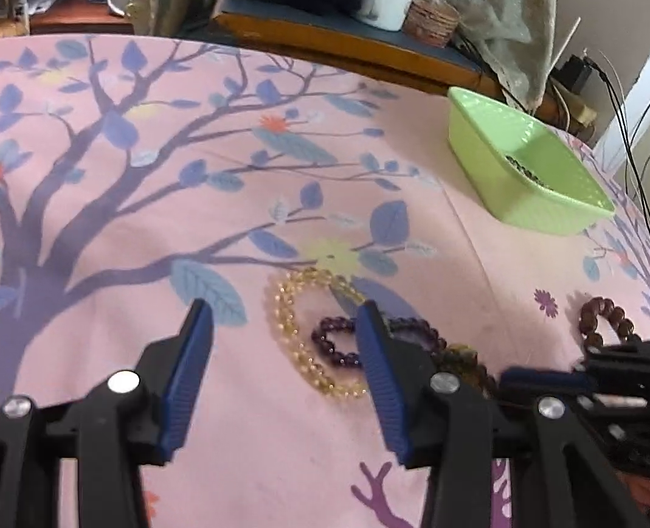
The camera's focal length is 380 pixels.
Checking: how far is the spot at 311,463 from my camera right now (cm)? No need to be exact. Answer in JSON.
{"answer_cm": 14}

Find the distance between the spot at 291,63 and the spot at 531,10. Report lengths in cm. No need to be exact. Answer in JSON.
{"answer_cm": 38}

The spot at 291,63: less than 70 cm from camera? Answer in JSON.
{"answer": true}

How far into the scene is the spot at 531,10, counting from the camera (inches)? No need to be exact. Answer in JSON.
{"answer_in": 15}

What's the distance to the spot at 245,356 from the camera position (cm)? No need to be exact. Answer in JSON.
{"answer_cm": 16}

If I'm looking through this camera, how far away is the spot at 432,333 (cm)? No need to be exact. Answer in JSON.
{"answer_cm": 20}

